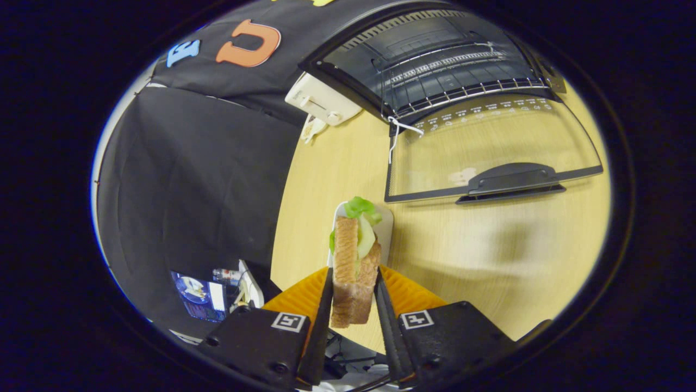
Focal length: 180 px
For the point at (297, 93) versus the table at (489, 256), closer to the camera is the table at (489, 256).
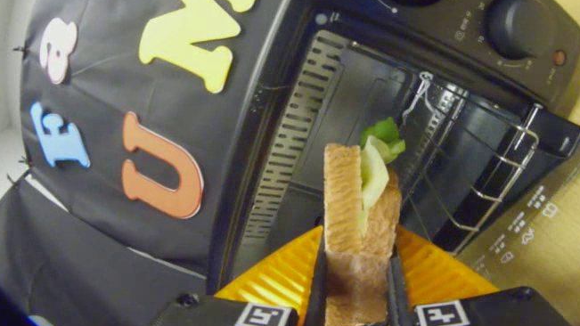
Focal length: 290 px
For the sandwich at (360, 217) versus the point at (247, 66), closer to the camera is the sandwich at (360, 217).
